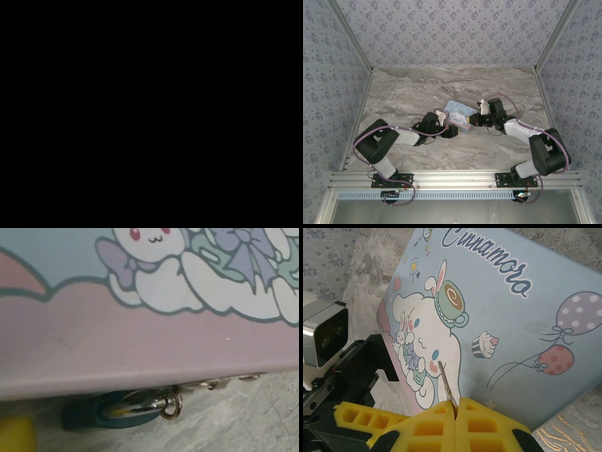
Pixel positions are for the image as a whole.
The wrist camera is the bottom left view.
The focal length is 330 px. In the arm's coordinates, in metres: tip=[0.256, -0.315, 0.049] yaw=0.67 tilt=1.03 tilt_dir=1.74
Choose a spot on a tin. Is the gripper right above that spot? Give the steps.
Tin: at (58, 274)
Where the gripper would land: (105, 435)
Offset right in the image ≈ -0.048 m
Offset up in the image ≈ 0.018 m
Image right, in the arm's axes = (cos(yaw), sin(yaw)) = (cos(0.67), sin(0.67)) = (0.784, 0.621)
Image up, in the arm's axes = (-sin(yaw), cos(yaw)) = (-0.621, 0.784)
Move = offset right * image right + offset up * image up = -0.048 * (0.784, 0.621) + 0.018 * (-0.621, 0.784) = (-0.049, -0.016) m
New position = tip + move = (0.256, -0.315) + (-0.049, -0.016) = (0.207, -0.331) m
Distance to move = sqrt((-0.049)^2 + (-0.016)^2) = 0.052 m
Lined up (within 0.02 m)? 0.052 >= 0.02, so no
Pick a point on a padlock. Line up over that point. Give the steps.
Padlock: at (101, 412)
Where the gripper would land: (105, 435)
Offset right in the image ≈ -0.017 m
Offset up in the image ≈ 0.004 m
Image right, in the arm's axes = (cos(yaw), sin(yaw)) = (cos(0.67), sin(0.67)) = (0.784, 0.621)
Image up, in the arm's axes = (-sin(yaw), cos(yaw)) = (-0.621, 0.784)
Move = offset right * image right + offset up * image up = -0.017 * (0.784, 0.621) + 0.004 * (-0.621, 0.784) = (-0.016, -0.007) m
New position = tip + move = (0.256, -0.315) + (-0.016, -0.007) = (0.240, -0.322) m
Distance to move = sqrt((-0.016)^2 + (-0.007)^2) = 0.017 m
Already lined up (within 0.02 m)? 0.017 < 0.02, so yes
